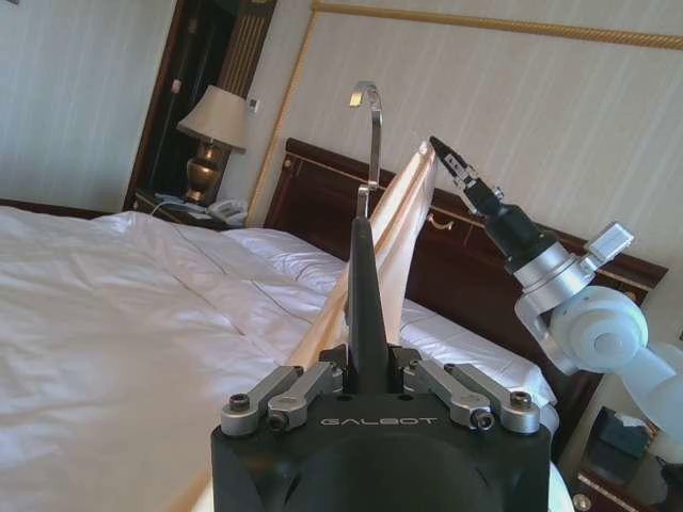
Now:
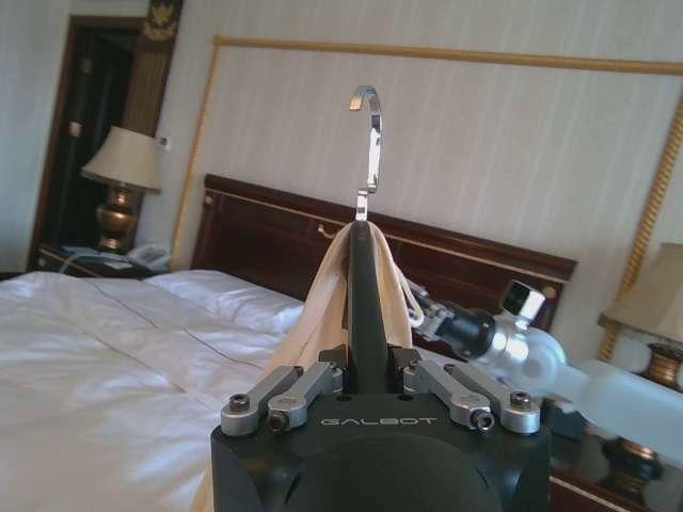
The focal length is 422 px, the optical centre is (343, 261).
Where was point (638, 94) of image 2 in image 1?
out of view
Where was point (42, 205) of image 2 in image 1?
[141, 154]
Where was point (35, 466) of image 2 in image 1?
[114, 371]
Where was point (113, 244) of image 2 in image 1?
[197, 196]
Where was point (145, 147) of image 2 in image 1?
[236, 107]
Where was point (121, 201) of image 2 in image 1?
[208, 156]
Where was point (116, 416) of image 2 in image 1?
[183, 344]
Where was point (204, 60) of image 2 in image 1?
[300, 25]
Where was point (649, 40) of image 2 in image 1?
out of view
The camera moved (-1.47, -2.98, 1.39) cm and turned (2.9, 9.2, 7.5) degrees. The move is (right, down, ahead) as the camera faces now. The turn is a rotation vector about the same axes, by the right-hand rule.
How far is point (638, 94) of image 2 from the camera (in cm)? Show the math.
Match in image 1: out of view, so can't triangulate
Depth ~ 162.0 cm
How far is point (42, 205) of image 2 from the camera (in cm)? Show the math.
Match in image 1: (141, 154)
Lens distortion: small
Corrected for the turn = (141, 154) rotated by (-2.9, -9.2, -7.5) degrees = (40, 201)
Shift in y = 201 - 205 = -4 px, too small to triangulate
Depth ~ 325.7 cm
